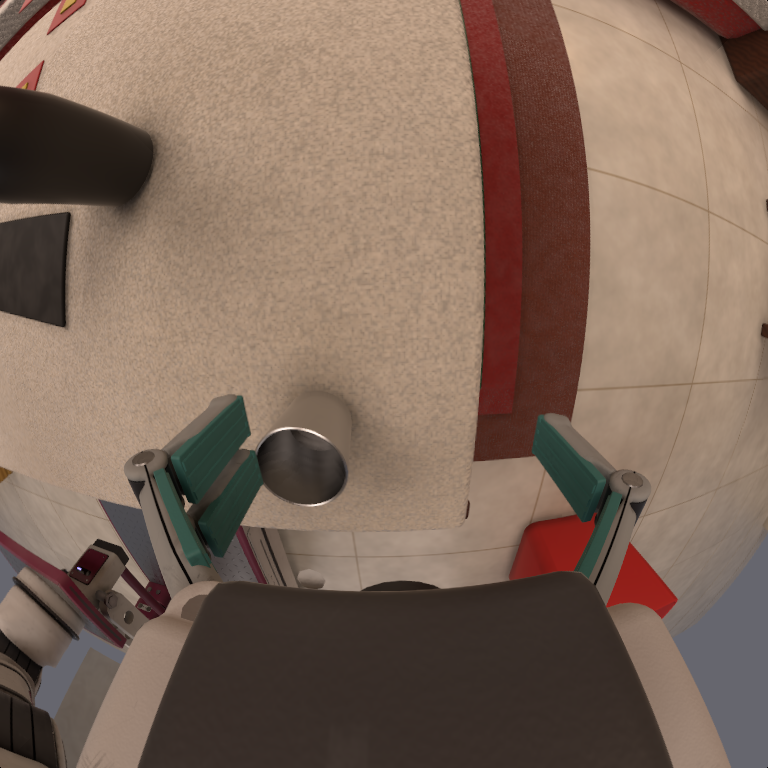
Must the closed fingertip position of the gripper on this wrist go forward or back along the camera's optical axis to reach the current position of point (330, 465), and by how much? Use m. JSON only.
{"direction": "forward", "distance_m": 0.143}

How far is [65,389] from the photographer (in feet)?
0.95

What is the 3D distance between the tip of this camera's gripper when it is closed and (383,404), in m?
0.16

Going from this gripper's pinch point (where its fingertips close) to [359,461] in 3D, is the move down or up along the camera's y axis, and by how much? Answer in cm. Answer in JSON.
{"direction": "down", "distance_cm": 5.3}

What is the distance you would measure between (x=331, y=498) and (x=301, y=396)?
0.09 m

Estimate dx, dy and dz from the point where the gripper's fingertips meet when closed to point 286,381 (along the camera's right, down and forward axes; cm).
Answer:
(-9.1, -2.5, 15.3)

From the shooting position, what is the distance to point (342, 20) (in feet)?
0.53

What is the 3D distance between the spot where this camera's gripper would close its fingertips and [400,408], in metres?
0.16

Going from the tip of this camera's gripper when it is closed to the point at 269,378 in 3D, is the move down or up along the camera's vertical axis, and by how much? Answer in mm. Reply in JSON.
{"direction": "up", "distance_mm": 28}

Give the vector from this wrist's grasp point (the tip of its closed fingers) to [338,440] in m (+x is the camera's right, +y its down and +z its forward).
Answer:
(-0.036, 0.016, 0.094)

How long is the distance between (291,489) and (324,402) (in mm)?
76

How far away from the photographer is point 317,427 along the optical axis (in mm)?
218

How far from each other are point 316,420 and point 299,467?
2.69 inches

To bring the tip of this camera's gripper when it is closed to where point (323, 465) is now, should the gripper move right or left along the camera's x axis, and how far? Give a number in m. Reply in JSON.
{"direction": "left", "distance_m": 0.057}

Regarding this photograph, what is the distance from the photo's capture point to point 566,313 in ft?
2.36

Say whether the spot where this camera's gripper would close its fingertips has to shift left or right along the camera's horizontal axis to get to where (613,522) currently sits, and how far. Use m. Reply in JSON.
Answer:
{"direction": "right", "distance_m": 0.055}

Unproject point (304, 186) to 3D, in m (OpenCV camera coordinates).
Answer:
(-0.064, -0.159, 0.224)

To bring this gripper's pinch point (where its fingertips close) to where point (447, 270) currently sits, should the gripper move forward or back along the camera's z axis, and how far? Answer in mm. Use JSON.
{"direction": "forward", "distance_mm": 118}

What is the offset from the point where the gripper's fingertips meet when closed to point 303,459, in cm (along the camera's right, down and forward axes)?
(-7.6, 4.5, 15.0)

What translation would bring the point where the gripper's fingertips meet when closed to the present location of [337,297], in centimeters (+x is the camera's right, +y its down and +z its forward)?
(-4.2, -9.3, 12.7)
